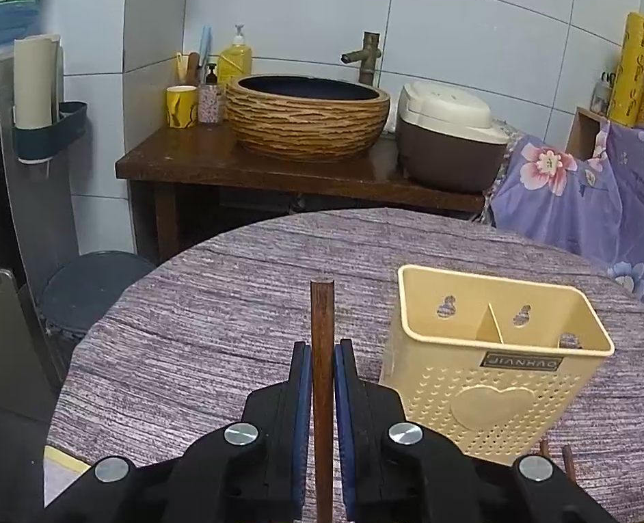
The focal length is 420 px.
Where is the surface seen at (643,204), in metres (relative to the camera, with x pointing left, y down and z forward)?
(-0.835, -0.139, 0.847)

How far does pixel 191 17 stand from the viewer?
1031 millimetres

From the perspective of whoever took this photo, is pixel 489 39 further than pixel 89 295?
Yes

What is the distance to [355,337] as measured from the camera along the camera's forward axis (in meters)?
0.43

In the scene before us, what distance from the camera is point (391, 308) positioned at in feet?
1.57

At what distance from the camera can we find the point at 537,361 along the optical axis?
0.708 feet

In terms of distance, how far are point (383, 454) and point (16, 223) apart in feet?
2.86

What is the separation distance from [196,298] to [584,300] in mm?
382

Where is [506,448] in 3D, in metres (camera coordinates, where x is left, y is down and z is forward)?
(-0.138, 0.141, 0.271)

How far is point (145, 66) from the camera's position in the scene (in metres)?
0.85

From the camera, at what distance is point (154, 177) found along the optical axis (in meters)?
0.81

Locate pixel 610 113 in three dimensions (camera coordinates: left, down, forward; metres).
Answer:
(-0.874, -0.439, 0.989)

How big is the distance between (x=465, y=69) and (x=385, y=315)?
982mm

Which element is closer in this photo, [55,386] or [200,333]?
[200,333]

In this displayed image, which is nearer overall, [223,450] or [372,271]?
[223,450]

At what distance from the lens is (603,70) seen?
107.9cm

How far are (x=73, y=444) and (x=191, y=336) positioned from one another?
166 millimetres

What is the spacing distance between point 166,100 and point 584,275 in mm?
1045

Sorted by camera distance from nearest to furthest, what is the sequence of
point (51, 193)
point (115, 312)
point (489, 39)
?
1. point (115, 312)
2. point (51, 193)
3. point (489, 39)

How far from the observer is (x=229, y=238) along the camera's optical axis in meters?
0.57

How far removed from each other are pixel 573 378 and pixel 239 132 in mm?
815

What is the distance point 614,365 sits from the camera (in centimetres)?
41.4

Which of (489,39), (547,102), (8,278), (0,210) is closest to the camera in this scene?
(0,210)
